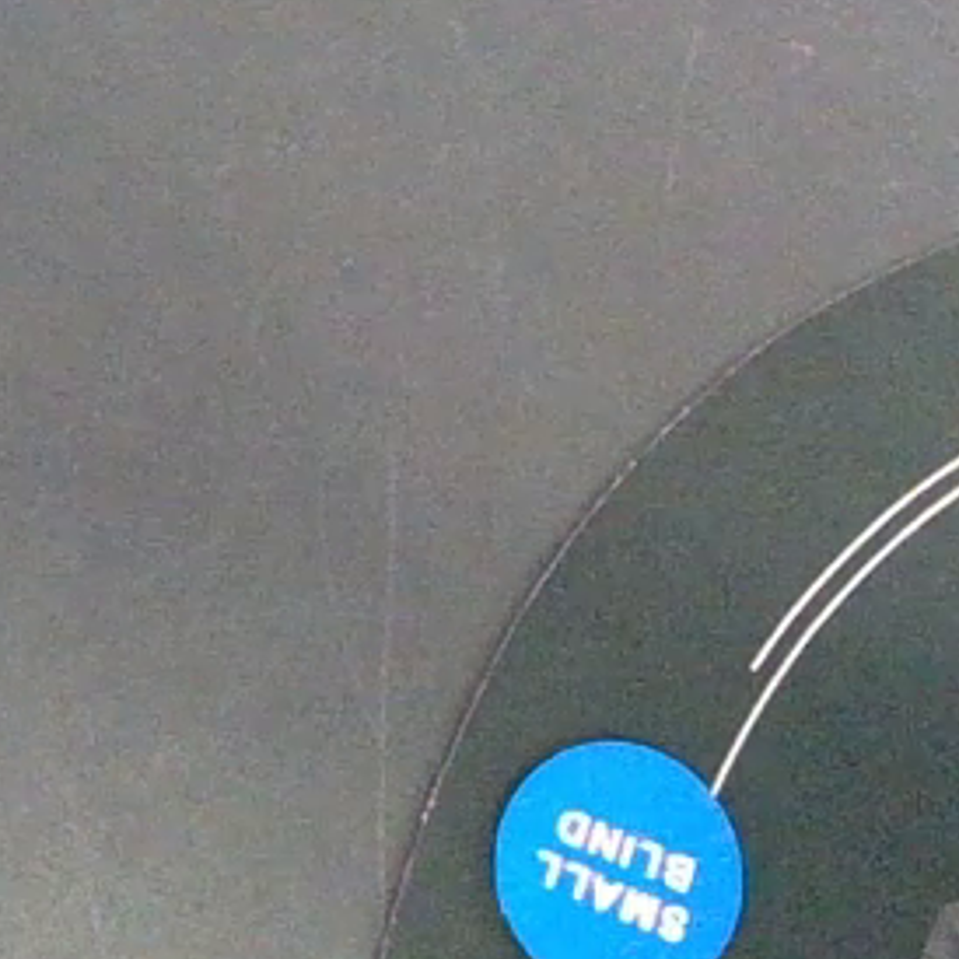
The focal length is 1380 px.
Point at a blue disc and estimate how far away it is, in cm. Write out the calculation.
Location: (617, 876)
Edge pixels: (532, 958), (705, 785)
Apparent size = sqrt((705 - 532)^2 + (958 - 785)^2) = 245 px
Physical size: about 4.8 cm
Depth = focal length * physical size / apparent size = 1380 * 4.8 / 245 = 27.0 cm
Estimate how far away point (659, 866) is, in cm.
26.0
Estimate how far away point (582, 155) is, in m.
0.319
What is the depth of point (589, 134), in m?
0.321
